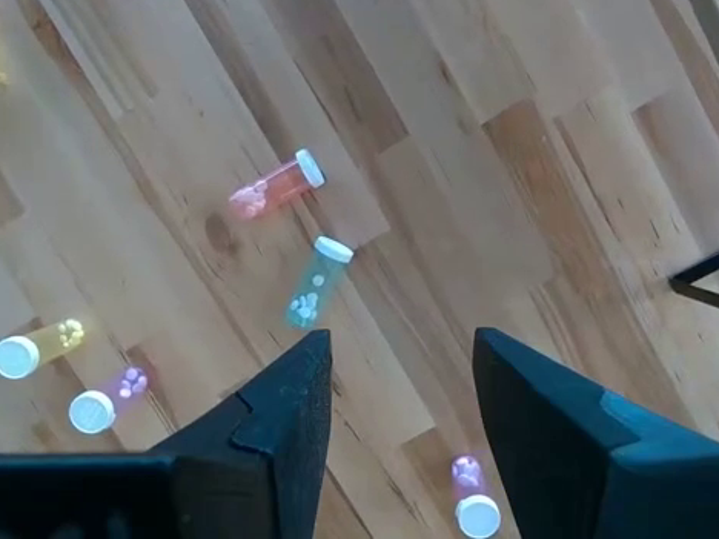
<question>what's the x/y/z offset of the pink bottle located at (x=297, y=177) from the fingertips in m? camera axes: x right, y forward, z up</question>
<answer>[-0.057, 0.239, 0.079]</answer>
